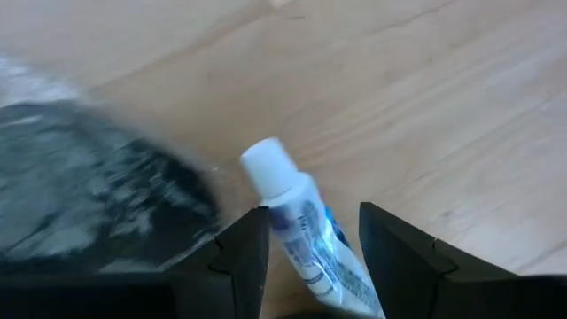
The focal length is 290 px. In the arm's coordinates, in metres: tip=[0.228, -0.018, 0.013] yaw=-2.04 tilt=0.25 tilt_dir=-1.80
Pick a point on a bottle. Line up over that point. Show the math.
Bottle: at (304, 225)
Where the gripper would land: (309, 208)
Gap right in the image ≈ -0.002 m
Gap up in the image ≈ -0.007 m
Image right, in the arm's axes = (cos(yaw), sin(yaw)) = (cos(-2.04), sin(-2.04)) = (-0.452, -0.892)
Image up, in the arm's axes = (-sin(yaw), cos(yaw)) = (0.892, -0.452)
Move = gap right × image right + gap up × image up = -0.002 × (-0.452, -0.892) + (-0.007) × (0.892, -0.452) = (-0.005, 0.005) m
New position = tip + move = (0.228, -0.018) + (-0.005, 0.005) = (0.223, -0.013) m
Distance to move = √((-0.005)² + 0.005²) = 0.007 m
Lined up before moving (within 0.02 m)? 0.007 < 0.02, so yes
